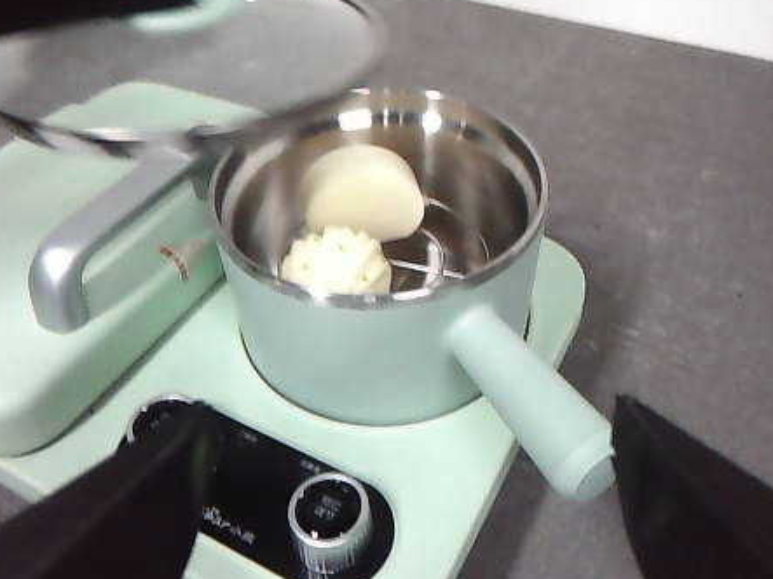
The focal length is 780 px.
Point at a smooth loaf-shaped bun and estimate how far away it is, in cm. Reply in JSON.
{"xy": [360, 187], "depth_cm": 39.3}
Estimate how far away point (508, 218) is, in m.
0.38
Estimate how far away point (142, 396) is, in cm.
38.0
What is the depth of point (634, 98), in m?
0.67
